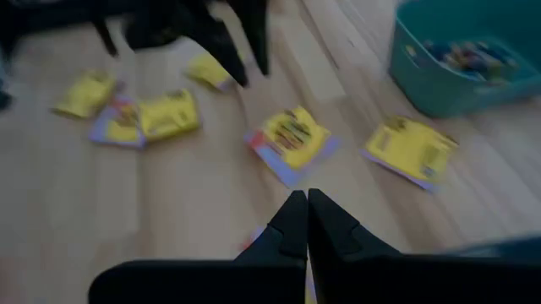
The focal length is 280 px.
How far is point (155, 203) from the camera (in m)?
0.293
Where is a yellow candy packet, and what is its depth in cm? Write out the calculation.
Position in the image: (87, 97)
Endpoints: (72, 114), (107, 75)
Apparent span = √((107 − 72)² + (114 − 75)²) = 52 px
True span ≈ 7.2 cm
Depth = focal length × true span ÷ apparent span = 280 × 7.2 ÷ 52 = 38.8 cm
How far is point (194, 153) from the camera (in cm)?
32.4
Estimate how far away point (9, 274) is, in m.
0.261
